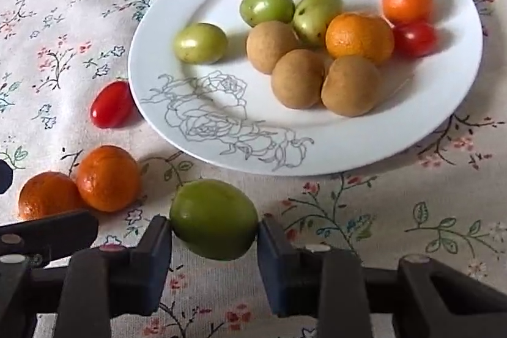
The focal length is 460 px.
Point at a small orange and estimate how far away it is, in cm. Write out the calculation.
Position in the image: (107, 178)
Endpoints: (108, 145), (108, 212)
Apparent size = 212 - 145 = 67 px
Actual size ≈ 3.3 cm
Distance = focal length × actual size / apparent size = 460 × 3.3 / 67 = 22.7 cm
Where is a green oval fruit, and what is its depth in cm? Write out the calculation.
Position in the image: (202, 42)
Endpoints: (173, 43), (227, 43)
Apparent size = 227 - 173 = 54 px
Actual size ≈ 3.2 cm
Distance = focal length × actual size / apparent size = 460 × 3.2 / 54 = 27.3 cm
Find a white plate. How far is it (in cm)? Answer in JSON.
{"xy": [222, 114], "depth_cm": 23.3}
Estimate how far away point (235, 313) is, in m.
0.17
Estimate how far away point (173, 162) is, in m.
0.23
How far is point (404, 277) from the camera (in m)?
0.08
